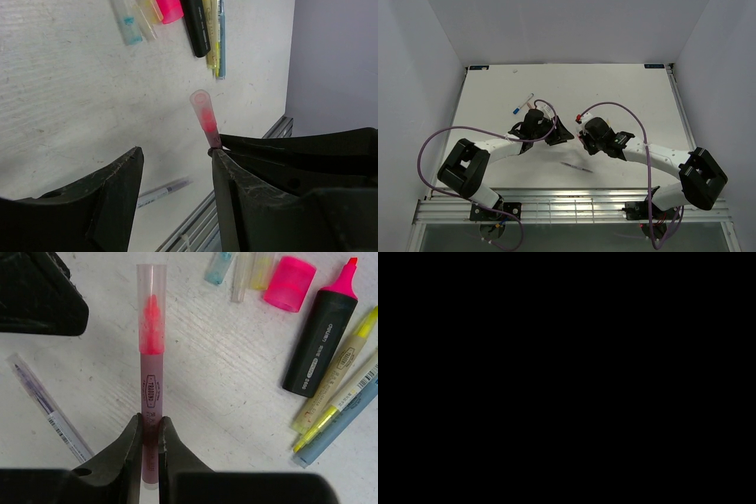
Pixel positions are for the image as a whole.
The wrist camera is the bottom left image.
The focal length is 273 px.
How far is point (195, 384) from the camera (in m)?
0.210
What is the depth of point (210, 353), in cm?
20.6
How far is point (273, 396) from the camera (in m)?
0.210
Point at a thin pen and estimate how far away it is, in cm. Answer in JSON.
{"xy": [46, 411], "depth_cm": 21.6}
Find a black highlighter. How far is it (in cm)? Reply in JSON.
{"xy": [316, 348], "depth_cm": 19.0}
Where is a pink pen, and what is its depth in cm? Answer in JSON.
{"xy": [152, 389], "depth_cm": 13.2}
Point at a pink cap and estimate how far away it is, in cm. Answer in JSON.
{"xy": [288, 284], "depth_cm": 18.3}
